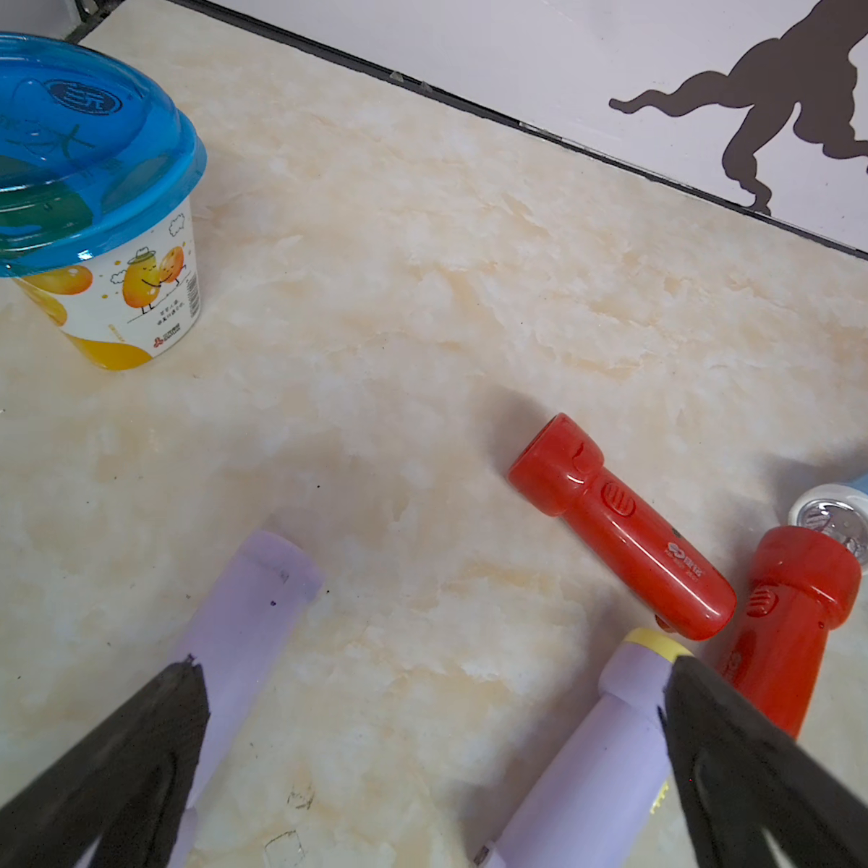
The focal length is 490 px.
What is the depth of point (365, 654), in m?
0.22
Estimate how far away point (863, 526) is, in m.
0.26
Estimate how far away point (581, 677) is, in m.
0.23
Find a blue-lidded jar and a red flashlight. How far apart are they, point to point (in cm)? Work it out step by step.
Blue-lidded jar: at (53, 155), depth ≈ 17.0 cm
Red flashlight: at (559, 474), depth ≈ 23.7 cm
Offset in the image plane ≈ 22.5 cm
Depth offset = 23.7 - 17.0 = 6.7 cm
Straight-line distance = √(offset in the image plane² + depth offset²) = √(22.5² + 6.7²) = 23.5 cm
